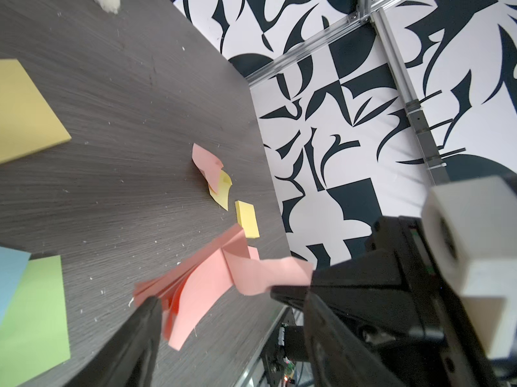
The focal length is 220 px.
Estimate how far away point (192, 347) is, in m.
0.287
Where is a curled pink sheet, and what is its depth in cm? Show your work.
Position in the image: (210, 165)
Edge pixels: (194, 143), (219, 179)
Size in the image = √((219 - 194)² + (179 - 143)²) = 44 px
Physical size ≈ 8.1 cm
Depth = focal length · physical size / size in the image = 220 · 8.1 / 44 = 40.5 cm
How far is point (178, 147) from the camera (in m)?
0.371
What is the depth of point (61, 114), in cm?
22.2
